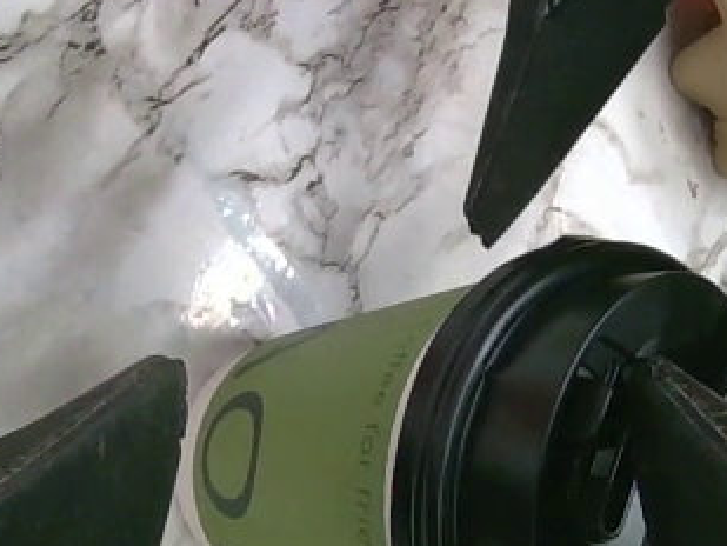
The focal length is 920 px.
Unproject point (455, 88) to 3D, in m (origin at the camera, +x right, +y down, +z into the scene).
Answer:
(0.030, -0.060, 0.297)

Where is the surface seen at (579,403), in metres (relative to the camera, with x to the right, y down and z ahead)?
(0.033, 0.020, 0.136)

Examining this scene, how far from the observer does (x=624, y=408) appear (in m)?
0.143

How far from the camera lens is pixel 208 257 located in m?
0.239

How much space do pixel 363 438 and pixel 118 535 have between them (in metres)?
0.046

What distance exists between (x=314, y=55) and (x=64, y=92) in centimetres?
7.4

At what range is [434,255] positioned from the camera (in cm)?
28.6

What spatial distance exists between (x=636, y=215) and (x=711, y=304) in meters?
0.202

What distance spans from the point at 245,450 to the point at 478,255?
0.126 metres

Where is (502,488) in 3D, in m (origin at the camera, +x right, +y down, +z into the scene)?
(0.020, 0.031, 0.131)

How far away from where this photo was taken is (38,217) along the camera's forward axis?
215mm

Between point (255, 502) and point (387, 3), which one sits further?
point (387, 3)

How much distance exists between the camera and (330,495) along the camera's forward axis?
0.526ft

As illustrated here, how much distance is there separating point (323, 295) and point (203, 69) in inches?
2.70

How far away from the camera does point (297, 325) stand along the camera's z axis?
0.254m

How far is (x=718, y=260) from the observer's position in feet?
1.263

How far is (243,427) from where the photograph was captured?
202 mm

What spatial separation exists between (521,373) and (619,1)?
0.081 meters

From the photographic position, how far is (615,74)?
188mm

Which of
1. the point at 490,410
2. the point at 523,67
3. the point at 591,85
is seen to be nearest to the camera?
the point at 490,410

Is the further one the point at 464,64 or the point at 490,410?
the point at 464,64

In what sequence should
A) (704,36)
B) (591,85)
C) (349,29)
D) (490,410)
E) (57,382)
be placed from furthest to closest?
1. (704,36)
2. (349,29)
3. (57,382)
4. (591,85)
5. (490,410)

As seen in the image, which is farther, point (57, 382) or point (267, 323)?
point (267, 323)
